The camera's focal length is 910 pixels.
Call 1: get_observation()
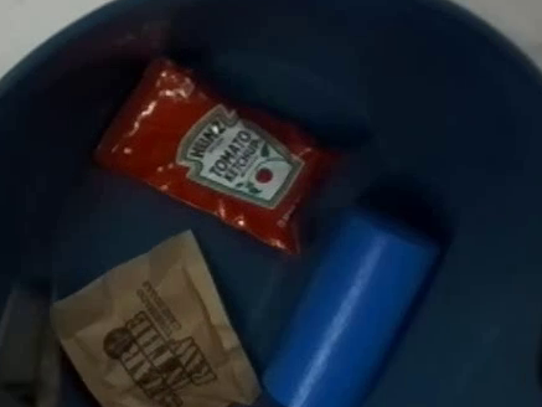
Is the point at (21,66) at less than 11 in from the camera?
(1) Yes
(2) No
1
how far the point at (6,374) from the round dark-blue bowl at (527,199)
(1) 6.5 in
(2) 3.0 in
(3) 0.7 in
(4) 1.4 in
1
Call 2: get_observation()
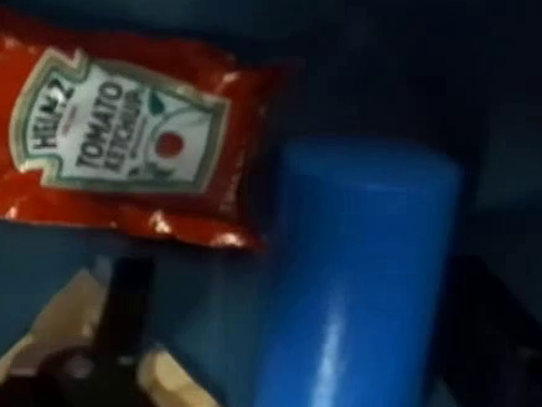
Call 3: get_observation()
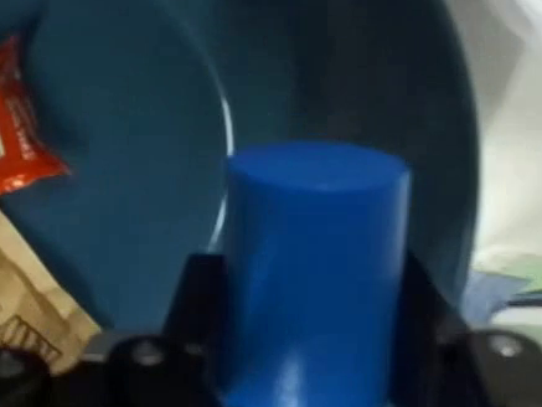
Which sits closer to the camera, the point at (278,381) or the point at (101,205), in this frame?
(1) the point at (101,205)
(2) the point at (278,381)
2
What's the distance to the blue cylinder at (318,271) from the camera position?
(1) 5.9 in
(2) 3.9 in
1
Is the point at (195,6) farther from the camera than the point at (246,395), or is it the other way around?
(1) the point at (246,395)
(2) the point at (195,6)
2
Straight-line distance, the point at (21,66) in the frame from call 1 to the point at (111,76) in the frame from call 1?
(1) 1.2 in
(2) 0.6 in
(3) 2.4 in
3
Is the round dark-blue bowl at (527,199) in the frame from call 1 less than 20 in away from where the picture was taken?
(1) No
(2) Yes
2
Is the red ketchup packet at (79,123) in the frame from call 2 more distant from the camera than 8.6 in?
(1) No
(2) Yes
1
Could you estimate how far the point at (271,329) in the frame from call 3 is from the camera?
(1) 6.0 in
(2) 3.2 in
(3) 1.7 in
1
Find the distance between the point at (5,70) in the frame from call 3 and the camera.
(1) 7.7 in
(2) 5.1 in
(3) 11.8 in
1
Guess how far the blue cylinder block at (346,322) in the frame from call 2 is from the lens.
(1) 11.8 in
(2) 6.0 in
2
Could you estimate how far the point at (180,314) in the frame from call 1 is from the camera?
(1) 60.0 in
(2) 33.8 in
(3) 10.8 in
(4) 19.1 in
3
